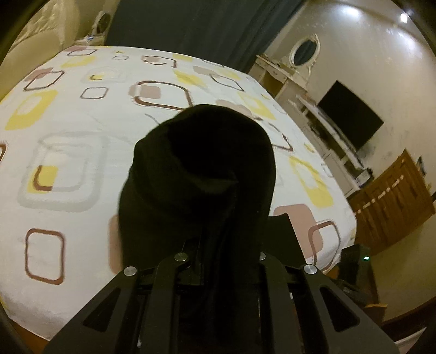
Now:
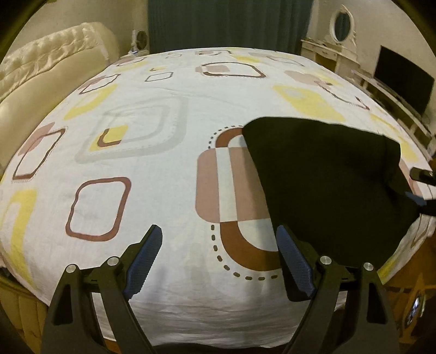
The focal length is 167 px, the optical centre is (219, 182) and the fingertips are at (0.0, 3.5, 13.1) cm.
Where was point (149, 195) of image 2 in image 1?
[79, 251]
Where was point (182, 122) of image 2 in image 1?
[99, 176]
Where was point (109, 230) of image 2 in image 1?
[58, 277]
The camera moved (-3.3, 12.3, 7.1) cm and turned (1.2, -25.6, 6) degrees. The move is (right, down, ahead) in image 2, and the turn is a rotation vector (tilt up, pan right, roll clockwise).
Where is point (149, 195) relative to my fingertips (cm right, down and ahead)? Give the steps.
Same point in image 1: (79, 251)
Lens distortion: too large to triangulate
Depth by eye ≈ 19.0 cm
Right of the camera ≈ -8.4 cm
Down from the camera ≈ 1.6 cm
From the fingertips = (right, down, depth) − fingertips = (-8.4, 1.6, 19.0) − (0.0, 3.5, 13.1) = (-8.4, -1.9, 5.9) cm
Is that point where the fingertips would close? no
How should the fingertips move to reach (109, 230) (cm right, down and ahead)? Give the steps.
Same point in image 1: (58, 277)
Lens distortion: too large to triangulate
Depth by eye ≈ 15.7 cm
Right of the camera ≈ -12.6 cm
Down from the camera ≈ 5.6 cm
From the fingertips = (right, down, depth) − fingertips = (-12.6, 5.6, 15.7) − (0.0, 3.5, 13.1) = (-12.6, 2.1, 2.6) cm
Is that point where the fingertips would close? no
